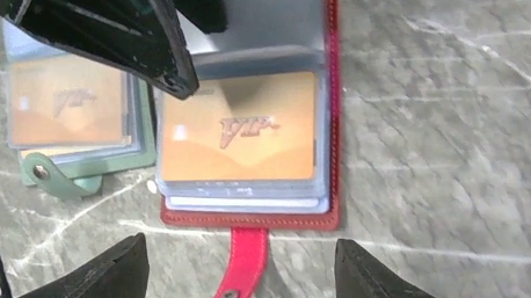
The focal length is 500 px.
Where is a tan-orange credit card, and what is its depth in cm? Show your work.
Pixel: (239, 131)
Edge pixels: (238, 78), (238, 180)
Size in the image = 180 − 78 = 102 px
Actual size ≈ 5.4 cm
Distance = focal length × actual size / size in the image = 500 × 5.4 / 102 = 26.5 cm
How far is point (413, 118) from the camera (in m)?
0.25
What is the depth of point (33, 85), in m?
0.32
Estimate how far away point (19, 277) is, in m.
0.34
